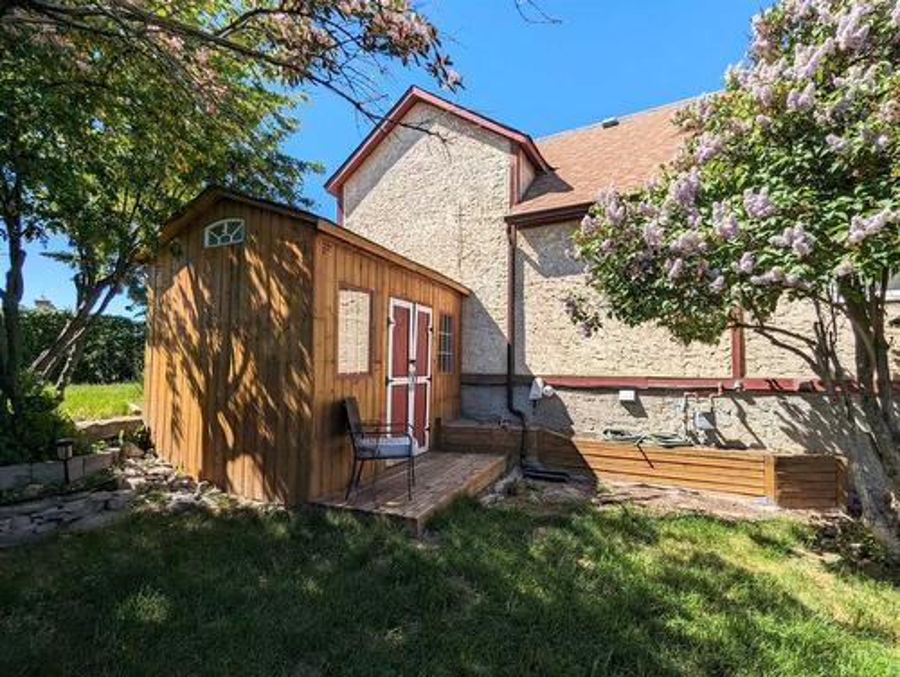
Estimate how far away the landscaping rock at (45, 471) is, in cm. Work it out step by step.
Edge pixels: (30, 472), (64, 472)
Actual size ≈ 36.0 cm
Size in pixels = 64 - 30 = 34 px
Focal length ≈ 460 px
Depth = focal length · actual size / size in pixels = 460 · 36.0 / 34 = 487.1 cm
